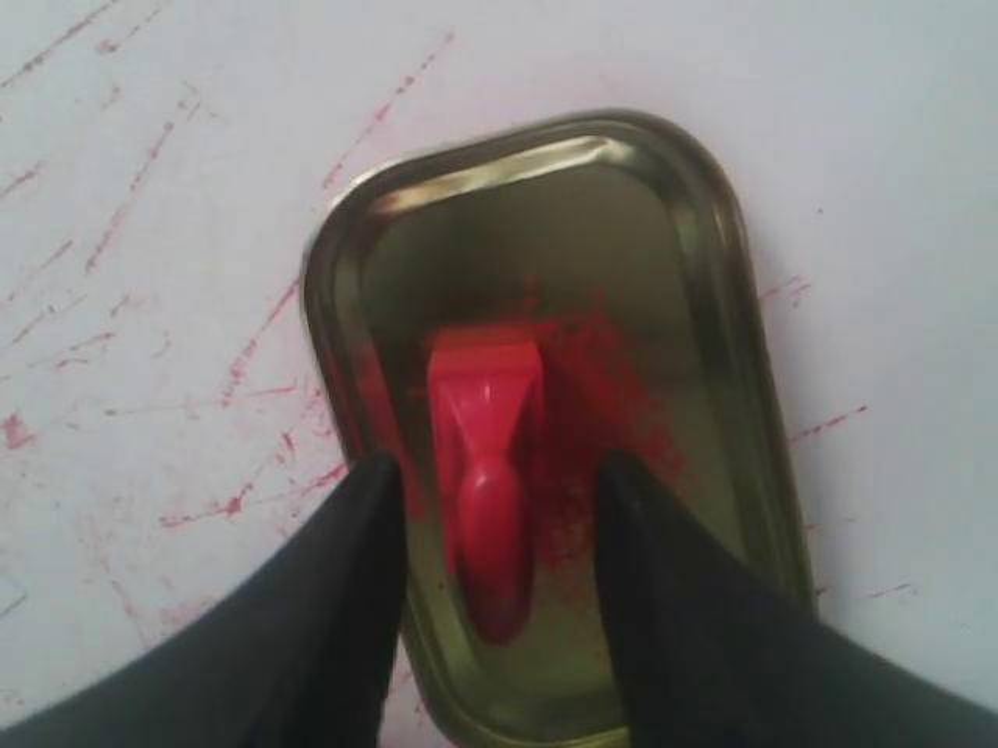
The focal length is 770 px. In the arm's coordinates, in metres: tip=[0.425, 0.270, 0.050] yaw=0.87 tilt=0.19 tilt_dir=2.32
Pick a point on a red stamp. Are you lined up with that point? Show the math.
Red stamp: pixel (485, 409)
Going straight down, the gripper lands at: (507, 555)
Offset right in the picture ≈ -0.004 m
Offset up in the picture ≈ 0.023 m
Picture right, in the arm's axes = (cos(yaw), sin(yaw)) = (cos(0.87), sin(0.87)) = (0.645, 0.764)
Picture up, in the arm's axes = (-sin(yaw), cos(yaw)) = (-0.764, 0.645)
Move = offset right · picture right + offset up · picture up = -0.004 · (0.645, 0.764) + 0.023 · (-0.764, 0.645) = (-0.020, 0.012) m
Goal = tip + move = (0.425, 0.270) + (-0.020, 0.012) = (0.405, 0.282) m
Length of the move = √((-0.020)² + 0.012²) = 0.023 m
Lined up (within 0.02 m)? 0.023 ≥ 0.02, so no
